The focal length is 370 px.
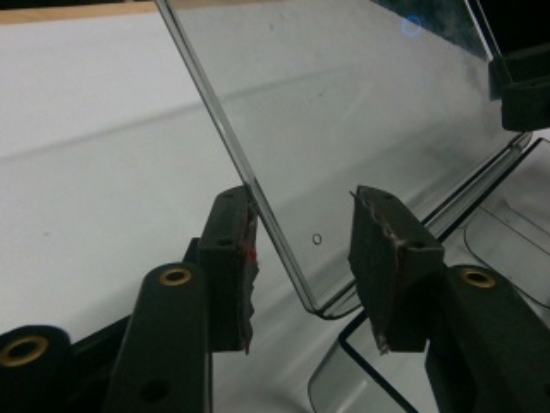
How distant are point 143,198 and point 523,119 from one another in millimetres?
184

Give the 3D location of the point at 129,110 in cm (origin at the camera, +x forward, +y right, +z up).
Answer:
(21.7, -8.5, 5.6)

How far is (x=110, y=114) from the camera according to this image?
8.30 inches

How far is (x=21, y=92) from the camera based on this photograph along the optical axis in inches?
8.22

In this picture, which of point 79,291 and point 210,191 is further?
point 210,191

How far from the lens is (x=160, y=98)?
0.761 feet

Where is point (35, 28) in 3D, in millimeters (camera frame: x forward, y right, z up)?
(260, -170, 126)

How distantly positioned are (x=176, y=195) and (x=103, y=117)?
0.072 metres

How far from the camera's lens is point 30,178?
168mm

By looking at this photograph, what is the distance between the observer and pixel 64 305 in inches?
5.17

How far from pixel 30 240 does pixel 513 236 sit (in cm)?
23.6

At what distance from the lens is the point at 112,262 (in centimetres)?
14.7

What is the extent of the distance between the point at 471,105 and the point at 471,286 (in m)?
0.150

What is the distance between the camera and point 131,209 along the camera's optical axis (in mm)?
167

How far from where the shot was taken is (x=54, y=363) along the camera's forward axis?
0.051m

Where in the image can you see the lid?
(353, 110)

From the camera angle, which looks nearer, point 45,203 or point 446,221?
point 446,221

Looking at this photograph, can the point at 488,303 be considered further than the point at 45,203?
No
